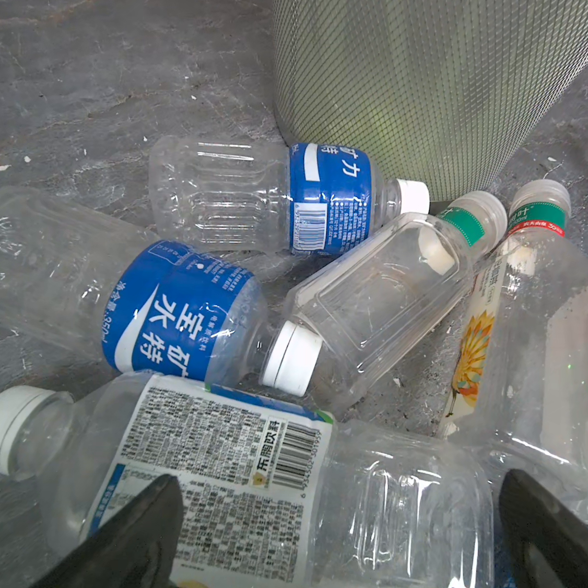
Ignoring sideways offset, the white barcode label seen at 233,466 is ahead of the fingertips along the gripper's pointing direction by 2.4 cm.
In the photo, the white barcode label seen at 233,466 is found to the left of the gripper.
